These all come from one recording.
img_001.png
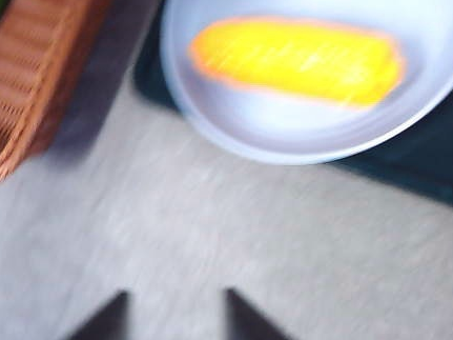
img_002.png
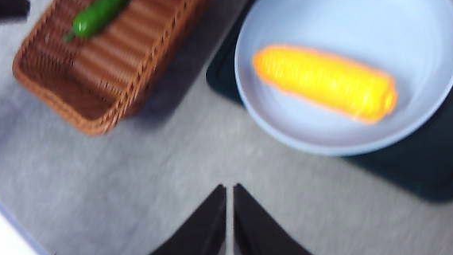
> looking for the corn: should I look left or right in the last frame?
right
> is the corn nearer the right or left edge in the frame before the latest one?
right
